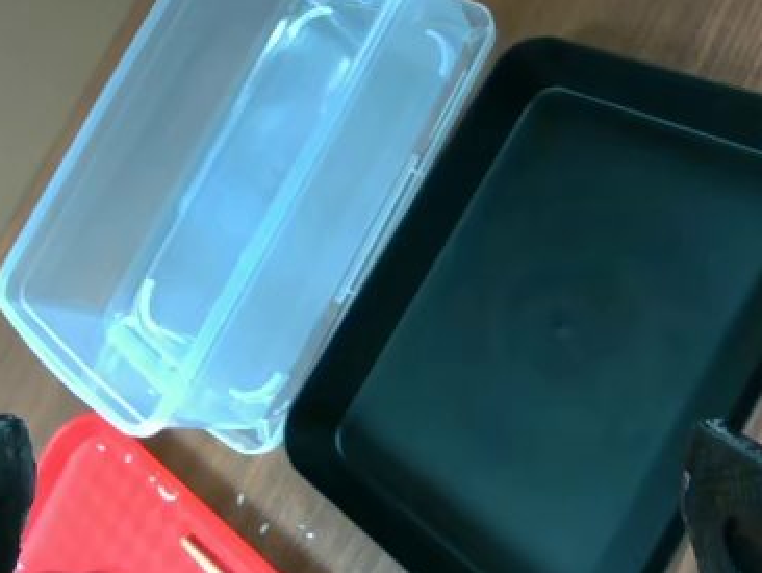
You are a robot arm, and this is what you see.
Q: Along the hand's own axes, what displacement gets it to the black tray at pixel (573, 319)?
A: right 0.110 metres, down 0.127 metres, forward 0.220 metres
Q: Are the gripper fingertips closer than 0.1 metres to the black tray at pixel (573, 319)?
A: no
